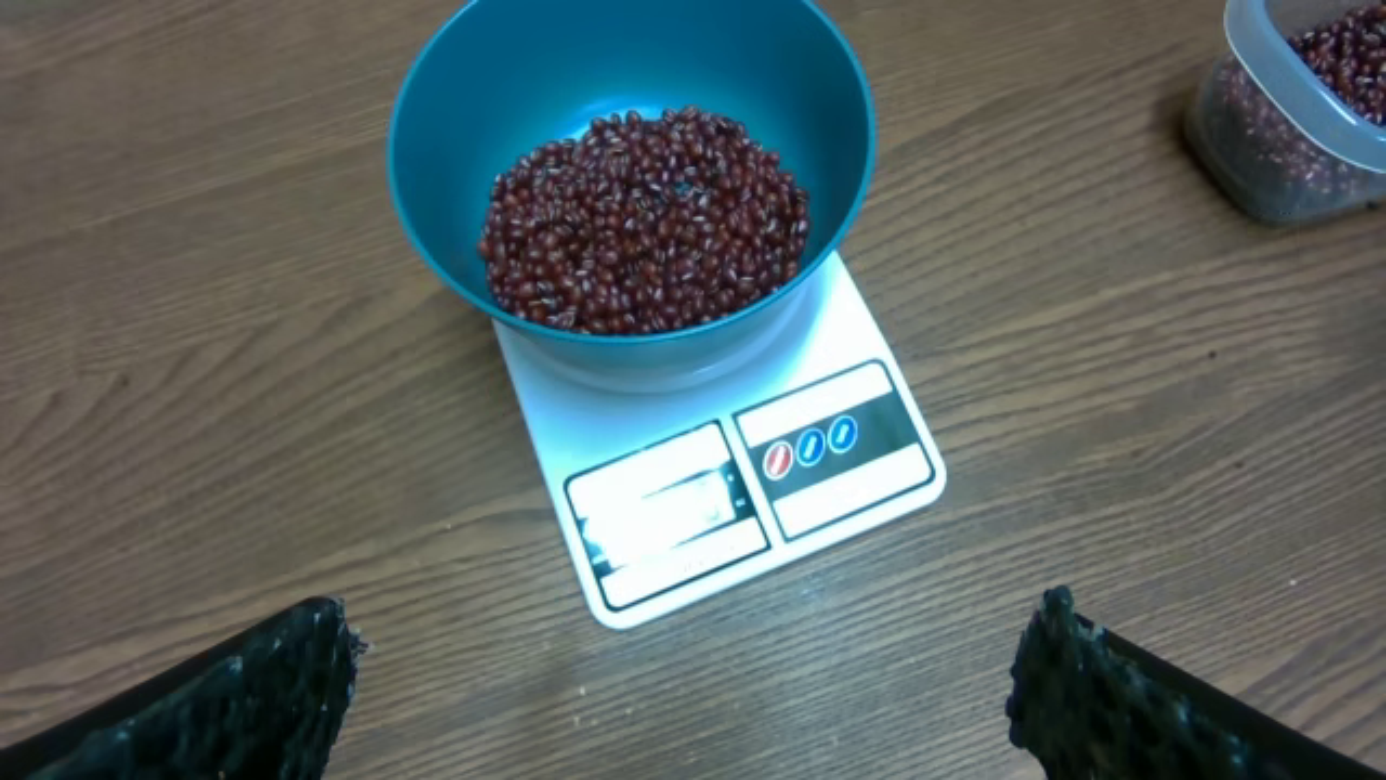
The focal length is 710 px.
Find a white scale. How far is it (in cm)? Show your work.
Pixel: (720, 473)
Endpoints: (547, 482), (895, 361)
Apparent size = √((895 - 547)² + (482 - 361)²) = 368 px
True size ≈ 15.2 cm
Distance = focal length × true size / apparent size = 710 × 15.2 / 368 = 29.3 cm
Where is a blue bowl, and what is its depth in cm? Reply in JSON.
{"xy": [531, 66], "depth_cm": 29.0}
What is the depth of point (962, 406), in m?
0.311
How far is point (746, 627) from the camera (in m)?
0.281
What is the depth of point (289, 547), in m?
0.296
